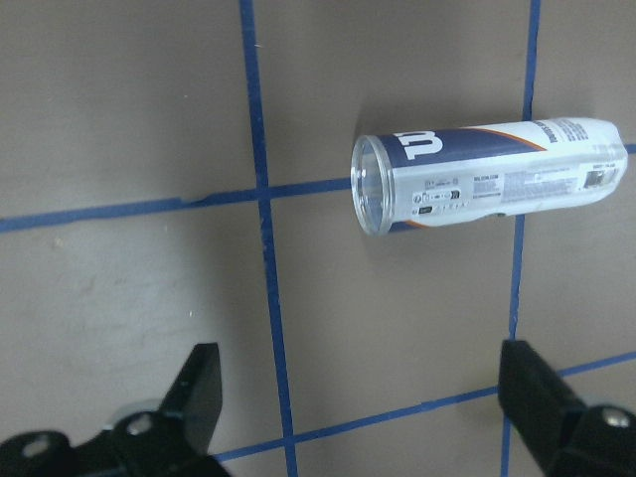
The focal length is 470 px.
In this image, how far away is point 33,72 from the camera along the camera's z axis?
0.311 m

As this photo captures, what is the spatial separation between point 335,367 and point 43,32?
1.144 feet

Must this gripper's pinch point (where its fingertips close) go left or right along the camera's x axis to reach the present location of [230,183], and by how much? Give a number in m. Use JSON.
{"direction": "left", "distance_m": 0.086}

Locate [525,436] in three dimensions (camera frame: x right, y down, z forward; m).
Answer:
(0.054, 0.054, 0.125)

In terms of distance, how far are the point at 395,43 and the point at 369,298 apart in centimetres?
21.7

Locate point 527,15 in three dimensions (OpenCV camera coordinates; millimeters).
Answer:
(168, -186, 388)

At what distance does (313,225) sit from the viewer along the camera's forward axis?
0.391 m

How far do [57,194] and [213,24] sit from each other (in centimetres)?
16.6

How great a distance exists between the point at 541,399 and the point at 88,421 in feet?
1.276

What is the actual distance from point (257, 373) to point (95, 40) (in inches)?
11.46

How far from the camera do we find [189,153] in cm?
35.0

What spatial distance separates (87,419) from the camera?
0.388m

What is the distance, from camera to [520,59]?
0.398 metres

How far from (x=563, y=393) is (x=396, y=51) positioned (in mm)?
318

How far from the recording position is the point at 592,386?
532 millimetres

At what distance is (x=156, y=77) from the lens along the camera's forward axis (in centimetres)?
33.0

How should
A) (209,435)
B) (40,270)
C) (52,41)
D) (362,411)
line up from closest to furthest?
1. (209,435)
2. (52,41)
3. (40,270)
4. (362,411)

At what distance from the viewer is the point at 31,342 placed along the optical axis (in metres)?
0.359

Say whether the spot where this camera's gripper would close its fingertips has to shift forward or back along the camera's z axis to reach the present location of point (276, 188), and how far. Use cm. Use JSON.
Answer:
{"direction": "forward", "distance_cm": 21.5}

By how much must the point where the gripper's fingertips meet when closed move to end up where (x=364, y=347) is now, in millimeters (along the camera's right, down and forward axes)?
(25, 65, 278)

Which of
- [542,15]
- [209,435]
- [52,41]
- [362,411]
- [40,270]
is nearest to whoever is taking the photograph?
[209,435]

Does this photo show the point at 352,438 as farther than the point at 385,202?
Yes

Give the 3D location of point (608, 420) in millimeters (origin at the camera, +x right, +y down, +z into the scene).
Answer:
(59, 38, 96)

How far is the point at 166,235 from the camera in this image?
1.189ft

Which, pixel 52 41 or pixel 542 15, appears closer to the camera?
pixel 52 41

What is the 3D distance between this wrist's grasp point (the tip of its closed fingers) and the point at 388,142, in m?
0.213
